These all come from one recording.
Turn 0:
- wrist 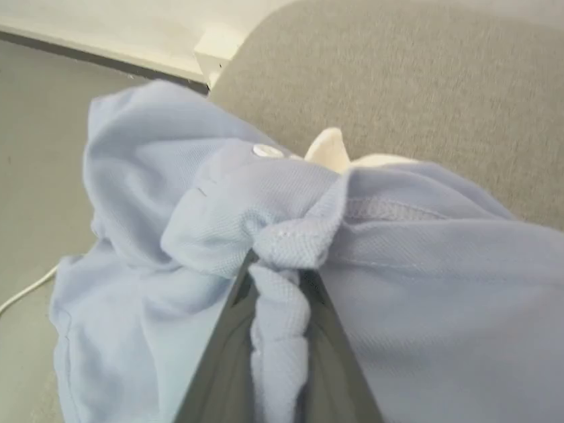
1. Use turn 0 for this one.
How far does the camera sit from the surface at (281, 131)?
About 24.2 centimeters.
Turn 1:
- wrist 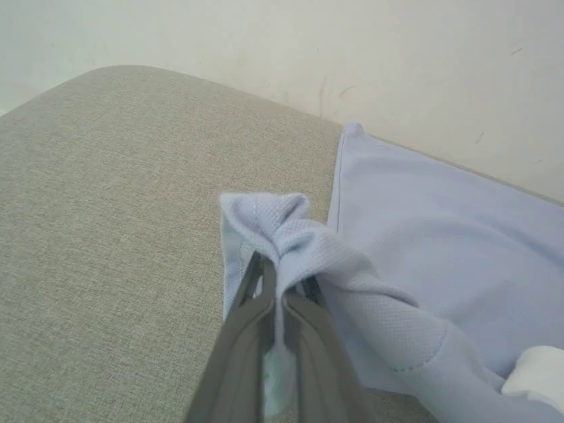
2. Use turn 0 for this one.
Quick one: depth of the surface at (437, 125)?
About 22.0 centimeters.
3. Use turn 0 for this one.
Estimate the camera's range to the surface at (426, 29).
About 27.3 centimeters.
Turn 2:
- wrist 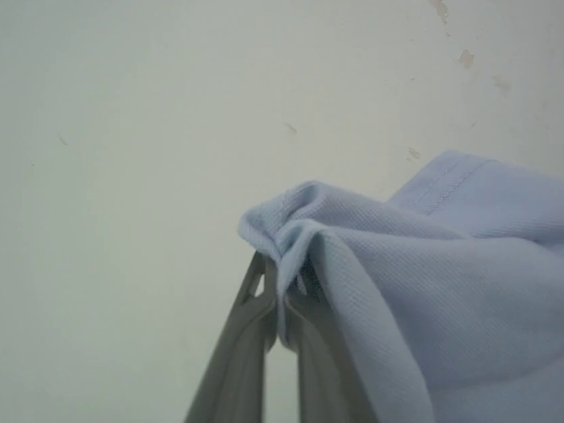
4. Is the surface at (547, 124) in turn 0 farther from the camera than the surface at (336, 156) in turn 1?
No.
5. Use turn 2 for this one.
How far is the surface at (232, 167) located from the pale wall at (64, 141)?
About 16.1 centimeters.
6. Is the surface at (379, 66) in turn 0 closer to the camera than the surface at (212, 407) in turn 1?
No.
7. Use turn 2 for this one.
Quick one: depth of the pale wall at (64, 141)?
About 31.8 centimeters.
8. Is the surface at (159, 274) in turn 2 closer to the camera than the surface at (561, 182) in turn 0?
No.
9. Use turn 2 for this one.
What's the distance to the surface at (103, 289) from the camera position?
About 32.7 centimeters.
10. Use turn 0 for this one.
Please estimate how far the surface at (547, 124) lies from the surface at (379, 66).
About 12.2 centimeters.
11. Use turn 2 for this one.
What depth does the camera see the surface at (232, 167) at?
About 33.5 centimeters.
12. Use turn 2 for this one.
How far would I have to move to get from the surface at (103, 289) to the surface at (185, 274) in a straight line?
About 7.9 centimeters.
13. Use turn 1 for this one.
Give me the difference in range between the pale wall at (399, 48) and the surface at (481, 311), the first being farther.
About 25.2 centimeters.
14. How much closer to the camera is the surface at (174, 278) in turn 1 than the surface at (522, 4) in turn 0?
12.2 centimeters.
